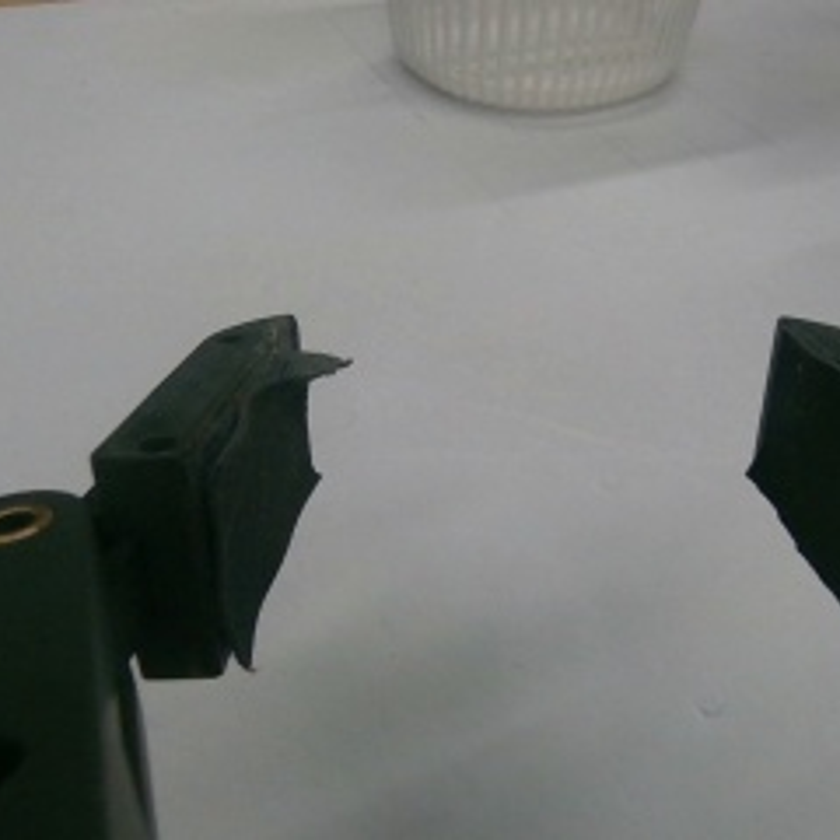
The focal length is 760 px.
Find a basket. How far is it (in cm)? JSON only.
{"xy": [544, 47], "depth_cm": 27.6}
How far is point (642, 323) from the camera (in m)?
0.220
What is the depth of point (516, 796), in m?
0.133
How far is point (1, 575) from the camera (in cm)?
6.6
